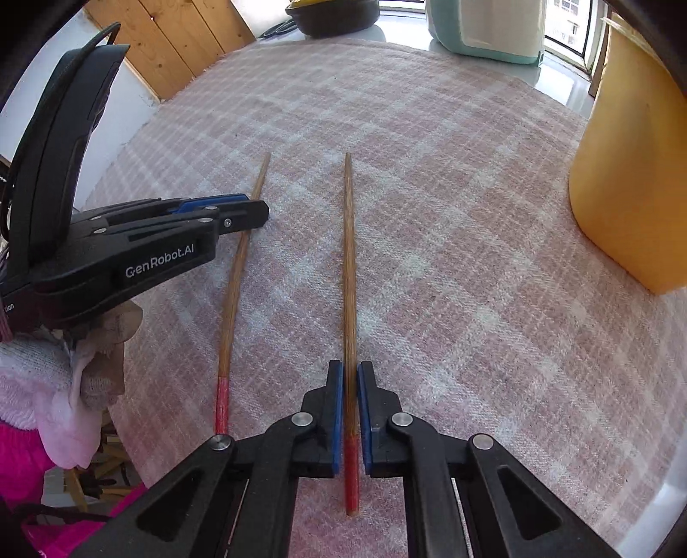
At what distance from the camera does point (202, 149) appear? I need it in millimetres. 224 mm
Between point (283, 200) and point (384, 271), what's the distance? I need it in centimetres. 8.9 cm
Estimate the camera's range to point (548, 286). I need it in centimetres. 11.6 cm
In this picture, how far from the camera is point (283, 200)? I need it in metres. 0.171 m
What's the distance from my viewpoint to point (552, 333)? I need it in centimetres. 10.9 cm
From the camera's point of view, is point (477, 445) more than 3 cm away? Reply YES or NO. YES
